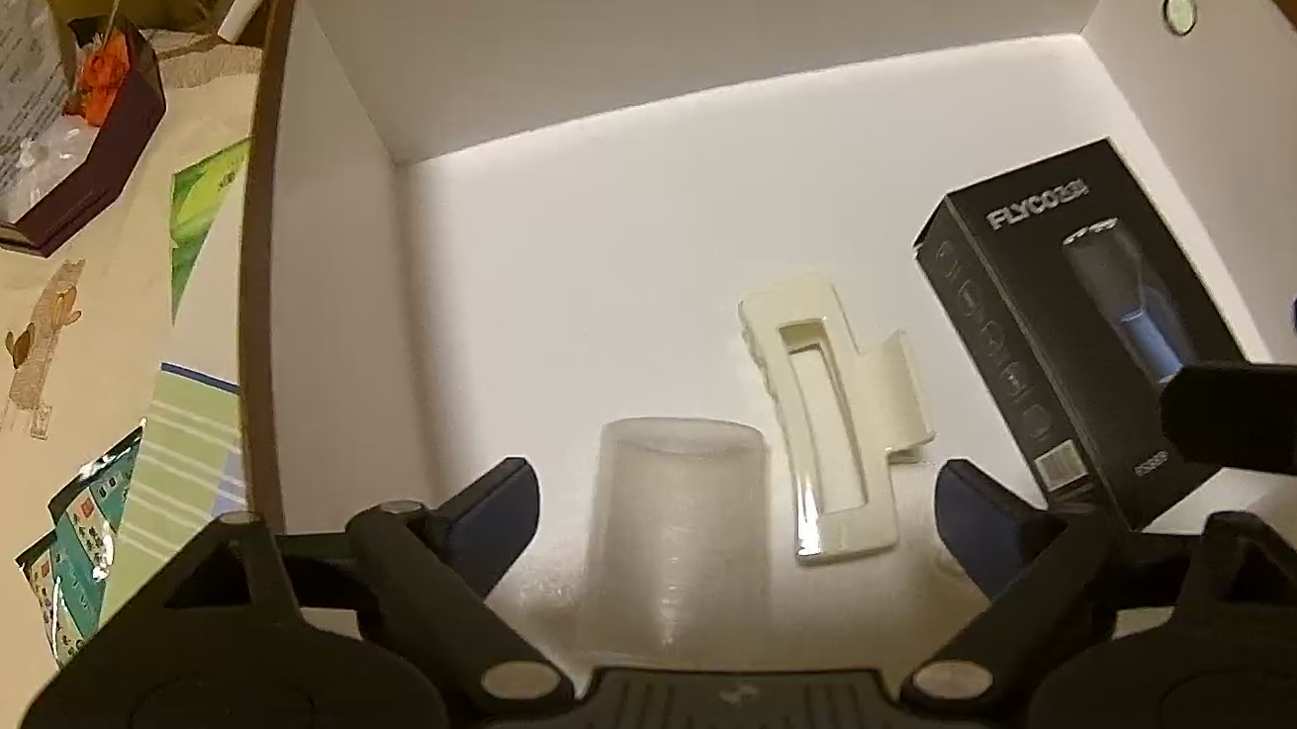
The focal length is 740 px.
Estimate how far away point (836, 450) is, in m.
0.218
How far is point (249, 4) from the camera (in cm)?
79.4
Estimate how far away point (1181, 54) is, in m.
0.272
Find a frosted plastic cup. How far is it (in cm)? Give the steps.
Location: (677, 549)
Edge pixels: (590, 539), (768, 548)
Apparent size = √((768 - 590)² + (548 - 539)²) = 178 px
Physical size ≈ 5.6 cm
Distance from the camera = focal length × physical size / apparent size = 740 × 5.6 / 178 = 23.3 cm
